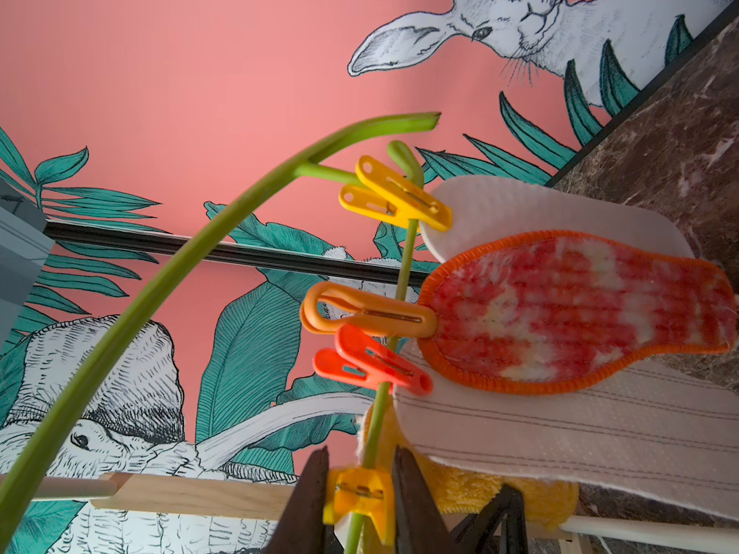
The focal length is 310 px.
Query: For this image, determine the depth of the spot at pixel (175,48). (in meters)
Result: 0.347
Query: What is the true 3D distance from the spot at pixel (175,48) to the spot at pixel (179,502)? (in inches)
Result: 17.3
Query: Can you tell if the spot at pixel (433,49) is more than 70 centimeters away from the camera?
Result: No
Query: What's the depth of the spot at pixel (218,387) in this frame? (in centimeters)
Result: 63.8
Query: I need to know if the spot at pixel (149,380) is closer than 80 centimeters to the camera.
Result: Yes
